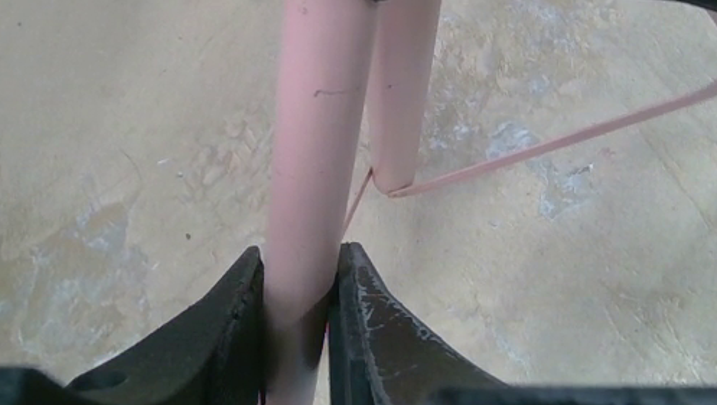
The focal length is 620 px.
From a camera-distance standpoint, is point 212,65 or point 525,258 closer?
point 525,258

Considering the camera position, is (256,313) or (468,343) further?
(468,343)

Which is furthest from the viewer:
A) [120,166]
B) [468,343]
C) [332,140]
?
[120,166]

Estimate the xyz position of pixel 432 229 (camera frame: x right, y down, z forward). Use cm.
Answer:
(3.7, 1.3, 31.4)

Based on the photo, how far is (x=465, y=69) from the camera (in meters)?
0.331

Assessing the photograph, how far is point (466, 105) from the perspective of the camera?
327 millimetres

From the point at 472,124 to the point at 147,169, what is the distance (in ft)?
0.571

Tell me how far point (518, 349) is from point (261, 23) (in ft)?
0.717

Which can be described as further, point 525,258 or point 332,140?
point 525,258

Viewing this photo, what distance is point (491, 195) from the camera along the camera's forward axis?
316mm

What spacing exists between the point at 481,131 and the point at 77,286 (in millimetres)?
223

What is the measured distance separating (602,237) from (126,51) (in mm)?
275

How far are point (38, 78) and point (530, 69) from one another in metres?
0.276

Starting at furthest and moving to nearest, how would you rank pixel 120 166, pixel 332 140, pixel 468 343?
1. pixel 120 166
2. pixel 468 343
3. pixel 332 140

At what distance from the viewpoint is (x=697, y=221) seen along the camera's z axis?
1.009 feet

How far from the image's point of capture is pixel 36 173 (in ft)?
1.088

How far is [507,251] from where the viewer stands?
0.309 metres

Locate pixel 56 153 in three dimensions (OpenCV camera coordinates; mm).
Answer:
(-166, -27, 333)

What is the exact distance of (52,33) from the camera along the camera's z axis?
0.350 metres

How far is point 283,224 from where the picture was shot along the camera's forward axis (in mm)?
107

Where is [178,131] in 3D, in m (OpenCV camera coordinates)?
(-0.098, -0.039, 0.332)

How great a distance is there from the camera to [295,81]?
0.296 ft

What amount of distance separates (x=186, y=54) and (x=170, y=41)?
0.043ft
